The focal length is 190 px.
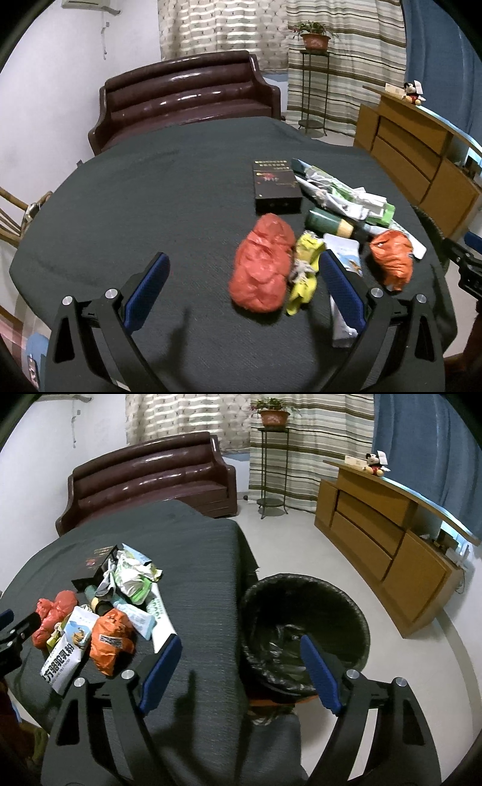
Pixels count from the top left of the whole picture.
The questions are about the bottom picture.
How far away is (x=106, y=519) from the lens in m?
0.454

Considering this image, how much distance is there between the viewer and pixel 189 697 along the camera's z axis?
0.377 ft

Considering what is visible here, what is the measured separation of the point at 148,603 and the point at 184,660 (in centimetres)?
7.1

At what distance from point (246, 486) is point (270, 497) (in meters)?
0.423

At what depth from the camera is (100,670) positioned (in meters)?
0.112

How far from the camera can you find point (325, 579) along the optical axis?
1093mm

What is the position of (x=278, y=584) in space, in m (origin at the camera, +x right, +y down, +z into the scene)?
(0.073, -0.010, 0.367)

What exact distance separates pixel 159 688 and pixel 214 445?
231.6 cm

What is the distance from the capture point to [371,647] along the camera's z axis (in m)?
0.721

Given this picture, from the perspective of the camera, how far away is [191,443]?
5.184 ft

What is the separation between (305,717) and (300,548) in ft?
3.815

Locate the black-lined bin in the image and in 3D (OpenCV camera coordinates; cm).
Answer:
(304,629), at (14.5, 9.3, 40.8)

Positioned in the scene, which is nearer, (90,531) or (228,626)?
(228,626)

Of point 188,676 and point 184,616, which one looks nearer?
point 188,676

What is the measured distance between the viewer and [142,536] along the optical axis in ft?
1.013

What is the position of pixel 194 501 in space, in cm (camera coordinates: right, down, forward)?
(-43.9, -81.6, 154.7)

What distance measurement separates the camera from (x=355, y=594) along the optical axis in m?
0.986

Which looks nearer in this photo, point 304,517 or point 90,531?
point 90,531
